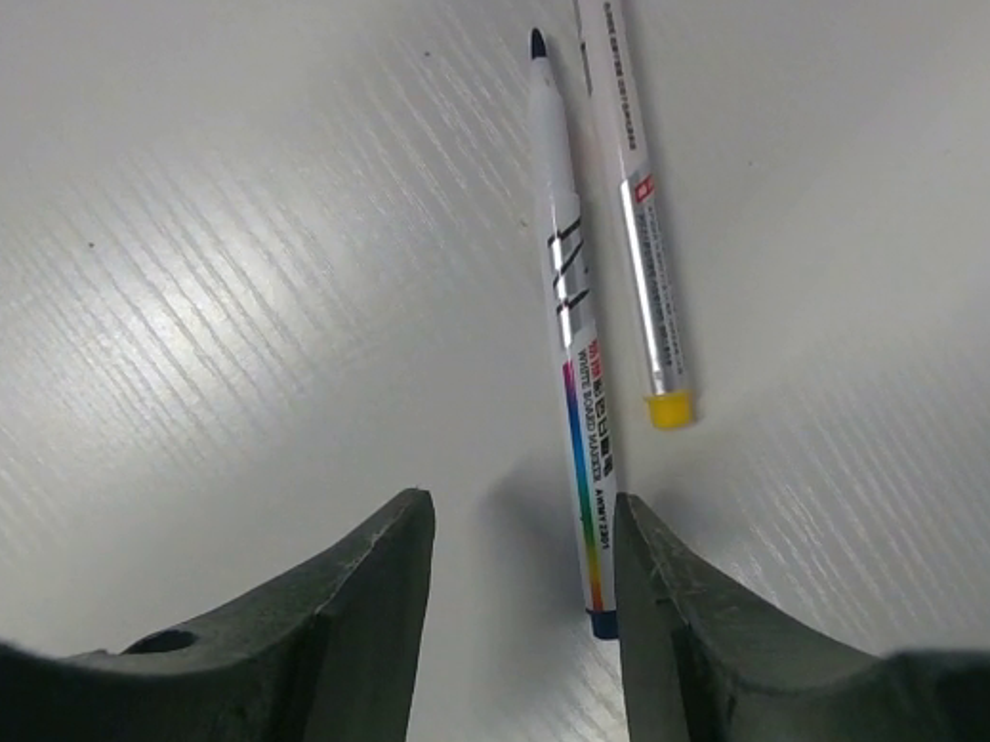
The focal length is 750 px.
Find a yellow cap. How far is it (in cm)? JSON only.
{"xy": [672, 407], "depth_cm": 16.5}
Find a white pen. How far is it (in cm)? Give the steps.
Position in the image: (557, 205)
Edges: (534, 31), (614, 638)
Apparent size = sqrt((614 - 534)^2 + (638 - 31)^2) = 612 px
True size ≈ 13.5 cm
Depth = focal length * true size / apparent size = 750 * 13.5 / 612 = 16.5 cm
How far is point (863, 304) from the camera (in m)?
0.167
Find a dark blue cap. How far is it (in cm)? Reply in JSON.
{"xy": [603, 624], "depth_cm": 17.0}
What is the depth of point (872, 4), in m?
0.160
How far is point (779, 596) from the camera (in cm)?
17.5
